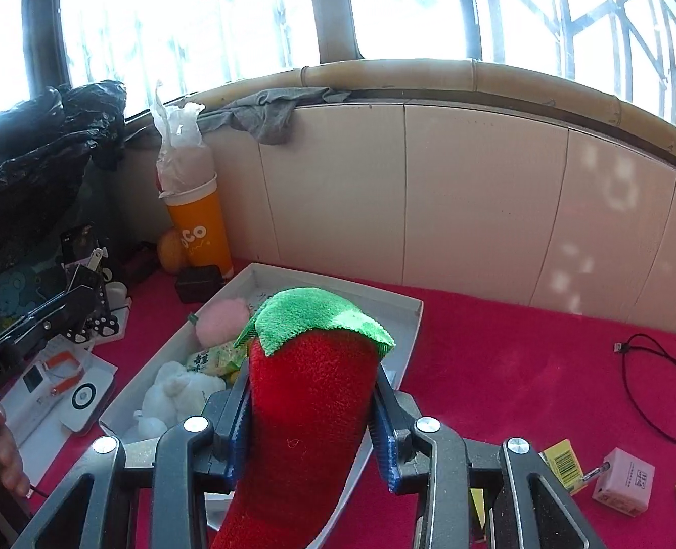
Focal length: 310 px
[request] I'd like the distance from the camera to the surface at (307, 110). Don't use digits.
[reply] thirty-five centimetres
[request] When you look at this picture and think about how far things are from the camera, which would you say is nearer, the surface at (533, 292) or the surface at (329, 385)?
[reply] the surface at (329, 385)
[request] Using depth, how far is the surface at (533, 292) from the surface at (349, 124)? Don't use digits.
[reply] thirty-three centimetres
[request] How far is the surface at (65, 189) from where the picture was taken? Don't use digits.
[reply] thirty-five centimetres
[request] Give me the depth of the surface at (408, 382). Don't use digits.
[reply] thirty-one centimetres
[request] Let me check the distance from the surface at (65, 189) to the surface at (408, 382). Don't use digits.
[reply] fifty-eight centimetres
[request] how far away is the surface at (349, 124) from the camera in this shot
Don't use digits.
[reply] thirty-five centimetres
